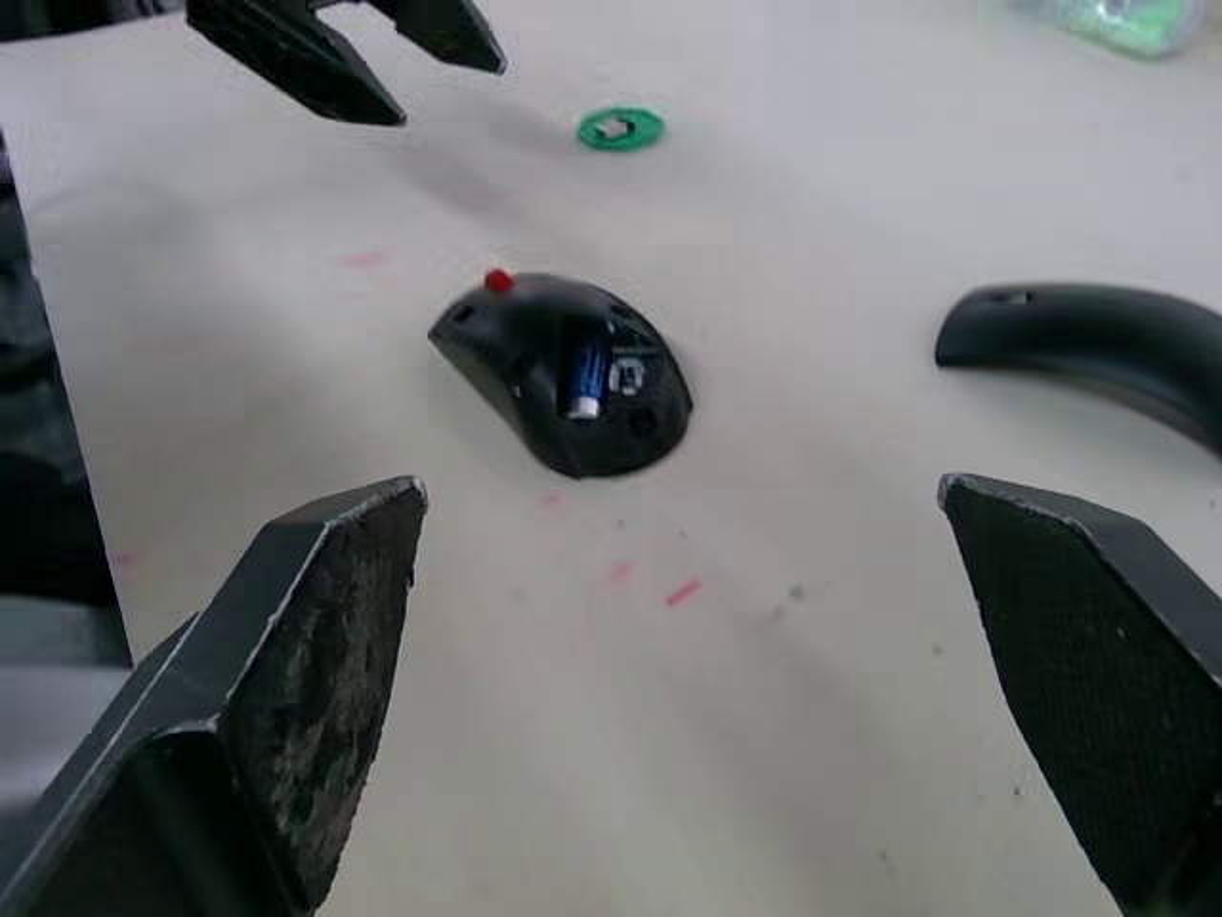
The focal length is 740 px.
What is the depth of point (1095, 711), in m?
0.070
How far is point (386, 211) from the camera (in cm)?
37.0
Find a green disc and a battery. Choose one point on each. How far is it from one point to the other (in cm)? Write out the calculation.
Green disc: at (613, 128), depth: about 40.8 cm
Battery: at (587, 386), depth: about 24.1 cm
Difference across the image: about 15.9 cm
Depth difference = 40.8 - 24.1 = 16.7 cm
Distance = sqrt(difference across the image^2 + depth difference^2) = sqrt(15.9^2 + 16.7^2) = 23.1 cm
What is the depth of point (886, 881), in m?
0.153
